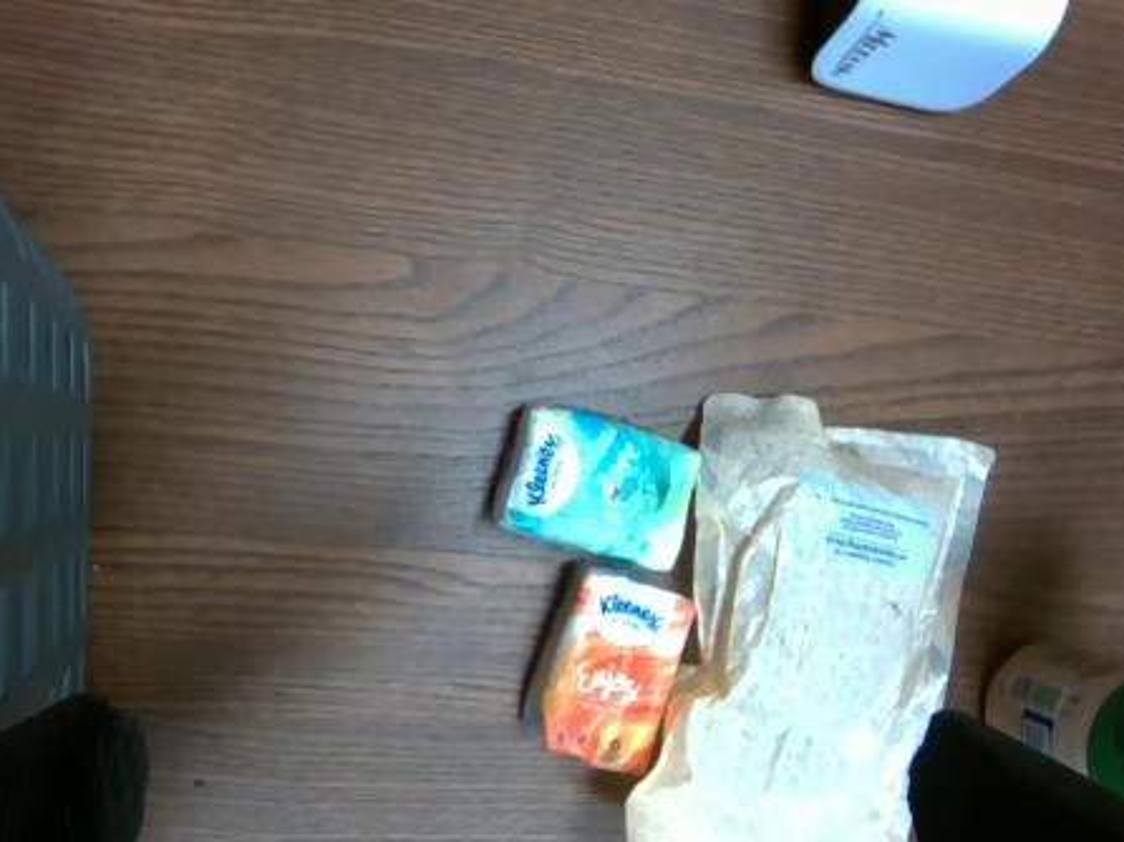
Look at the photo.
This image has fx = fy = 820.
> Which is nearer to bumping into the bottom border of the picture: the orange tissue pack located at <608, 664> or the teal tissue pack located at <598, 482>?
The orange tissue pack
> In a top-to-bottom list of what's in the photo, would the teal tissue pack located at <598, 482> be placed after the orange tissue pack located at <608, 664>?
No
